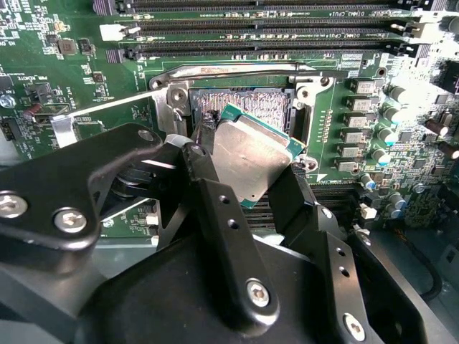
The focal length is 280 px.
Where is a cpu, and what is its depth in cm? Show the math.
Pixel: (251, 158)
Opposite edges: (213, 141), (277, 176)
Size in the image = sqrt((277 - 213)^2 + (176 - 141)^2) = 73 px
Real size: about 3.9 cm
Distance from the camera = focal length * real size / size in the image = 280 * 3.9 / 73 = 15.0 cm
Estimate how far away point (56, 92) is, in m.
0.160
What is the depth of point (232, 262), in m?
0.067
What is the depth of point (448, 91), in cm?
16.0
